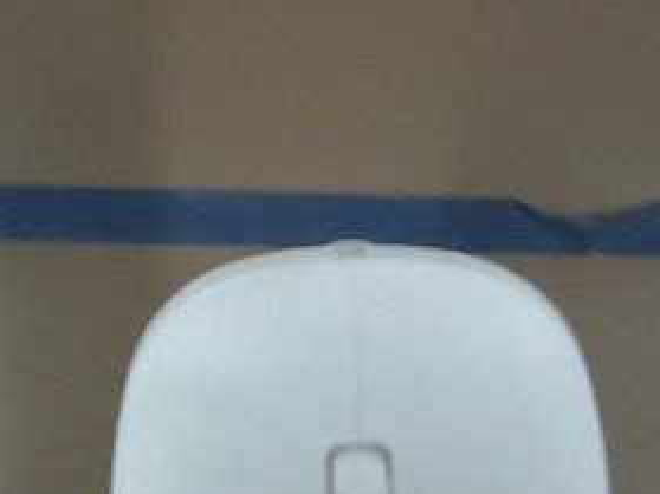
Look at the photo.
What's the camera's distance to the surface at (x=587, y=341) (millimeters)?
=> I'd estimate 208 mm.
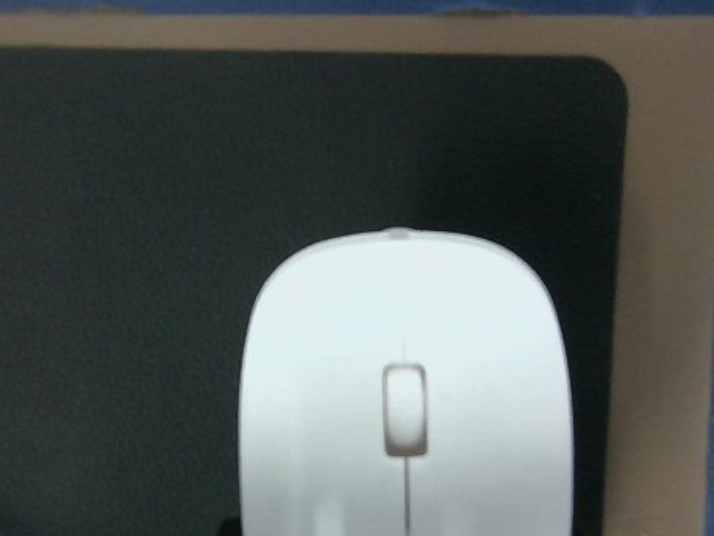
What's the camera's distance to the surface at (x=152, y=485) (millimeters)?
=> I'd estimate 185 mm.
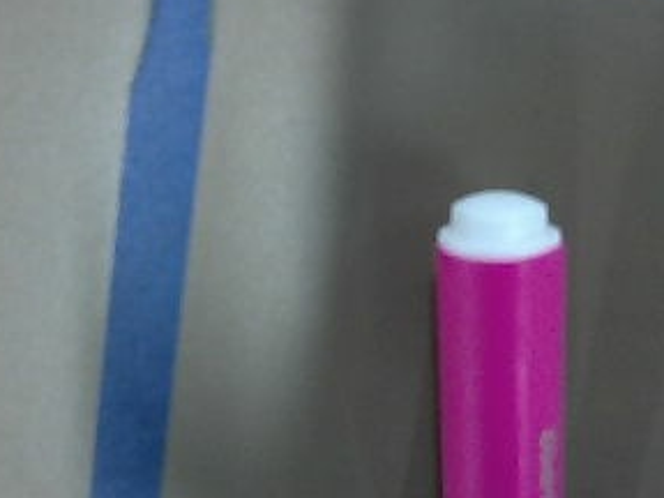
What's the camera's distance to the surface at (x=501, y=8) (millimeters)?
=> I'd estimate 151 mm.
